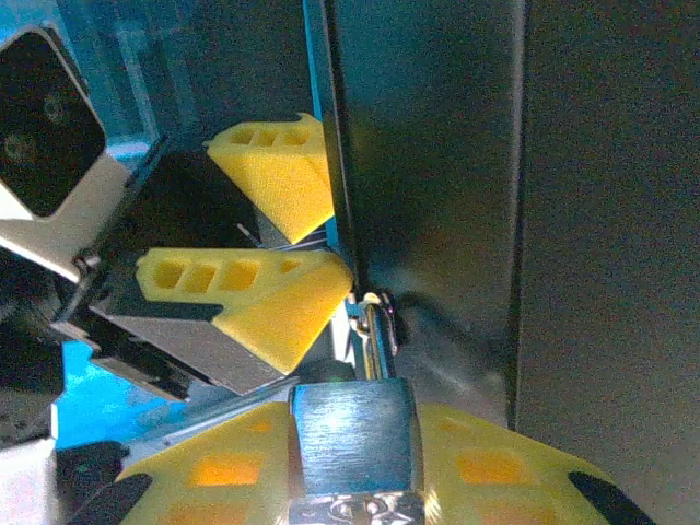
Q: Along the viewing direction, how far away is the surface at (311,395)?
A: 0.097 m, roughly.
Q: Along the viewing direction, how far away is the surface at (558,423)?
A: 0.086 m, roughly.
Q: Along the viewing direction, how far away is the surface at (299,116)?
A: 0.167 m, roughly.
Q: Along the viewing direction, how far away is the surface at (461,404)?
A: 0.100 m, roughly.
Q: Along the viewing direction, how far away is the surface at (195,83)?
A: 0.590 m, roughly.
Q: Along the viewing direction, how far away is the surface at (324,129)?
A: 0.130 m, roughly.
